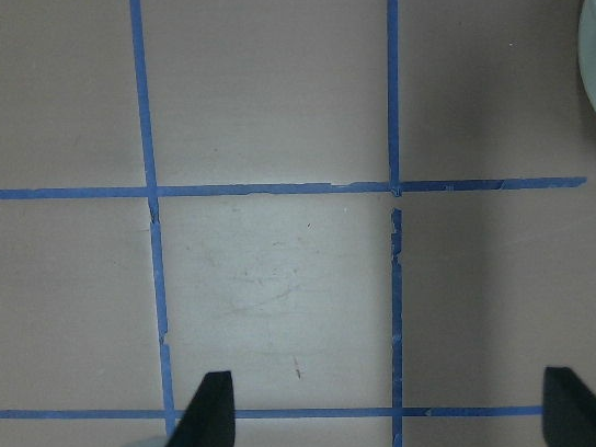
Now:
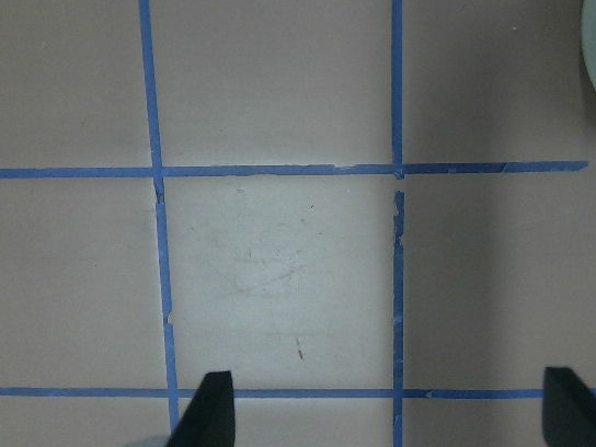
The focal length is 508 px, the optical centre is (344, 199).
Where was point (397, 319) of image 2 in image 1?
[395, 337]
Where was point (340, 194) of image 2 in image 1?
[337, 212]
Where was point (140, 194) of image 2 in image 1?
[134, 214]
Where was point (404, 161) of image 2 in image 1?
[401, 179]
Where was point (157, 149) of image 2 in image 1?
[151, 169]
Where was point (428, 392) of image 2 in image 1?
[428, 410]
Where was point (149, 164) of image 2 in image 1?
[143, 184]
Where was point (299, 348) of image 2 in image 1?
[297, 368]
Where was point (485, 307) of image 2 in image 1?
[484, 324]
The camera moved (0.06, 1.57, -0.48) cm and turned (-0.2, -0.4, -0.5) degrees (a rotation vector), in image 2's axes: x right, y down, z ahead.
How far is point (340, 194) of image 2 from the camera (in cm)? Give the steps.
In image 1: (337, 212)
Lens distortion: small
Without the rotation = (337, 212) rotated by (0.2, 0.4, 0.5) degrees = (340, 210)
Shift in y = 210 - 194 = 16 px
Pixels from centre = 210 - 199 = 11 px
Depth = (focal length × move down - pixels from centre × move ahead) / shift = (508 × 1.57 - 11 × (-0.48)) / 16 = (797.56 - (-5.28)) / 16 = 802.84 / 16 = 50.2 cm
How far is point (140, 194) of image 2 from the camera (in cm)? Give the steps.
In image 1: (134, 214)
Lens distortion: small
Without the rotation = (134, 214) rotated by (0.2, 0.4, 0.5) degrees = (138, 210)
Shift in y = 210 - 194 = 16 px
Pixels from centre = 210 - 199 = 11 px
Depth = (focal length × move down - pixels from centre × move ahead) / shift = (508 × 1.57 - 11 × (-0.48)) / 16 = (797.56 - (-5.28)) / 16 = 802.84 / 16 = 50.2 cm
